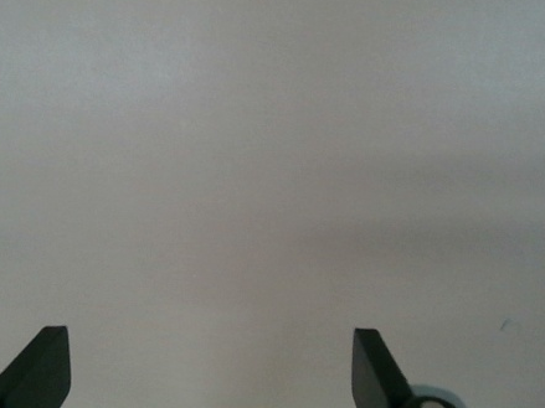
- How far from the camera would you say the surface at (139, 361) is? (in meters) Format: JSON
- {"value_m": 0.661}
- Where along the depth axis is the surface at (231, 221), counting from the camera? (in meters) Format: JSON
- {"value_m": 0.624}
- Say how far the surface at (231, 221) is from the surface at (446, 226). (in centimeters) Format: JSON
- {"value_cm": 27.4}
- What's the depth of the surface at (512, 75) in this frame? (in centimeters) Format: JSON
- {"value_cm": 59.3}
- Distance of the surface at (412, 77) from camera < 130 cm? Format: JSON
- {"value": true}
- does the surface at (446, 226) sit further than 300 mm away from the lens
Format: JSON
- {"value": true}
